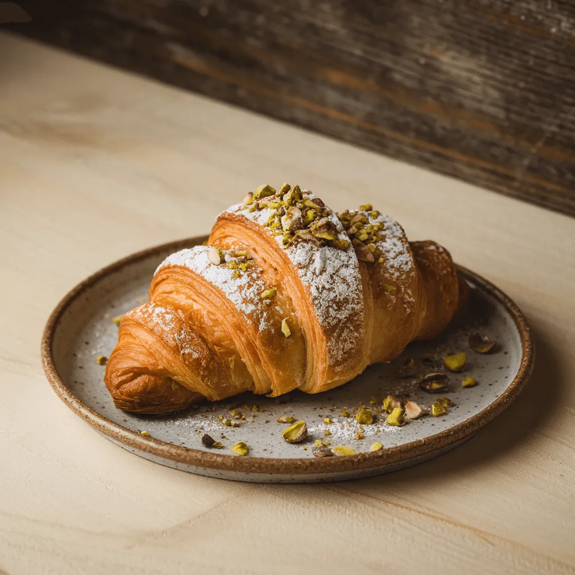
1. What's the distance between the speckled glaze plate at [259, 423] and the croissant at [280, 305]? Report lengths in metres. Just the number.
0.051
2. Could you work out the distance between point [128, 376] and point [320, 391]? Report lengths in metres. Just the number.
0.083
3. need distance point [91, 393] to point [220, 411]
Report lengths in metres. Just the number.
0.059
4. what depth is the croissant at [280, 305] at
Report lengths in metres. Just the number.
0.508
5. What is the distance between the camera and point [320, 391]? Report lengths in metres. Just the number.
0.512
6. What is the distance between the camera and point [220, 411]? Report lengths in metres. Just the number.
0.510
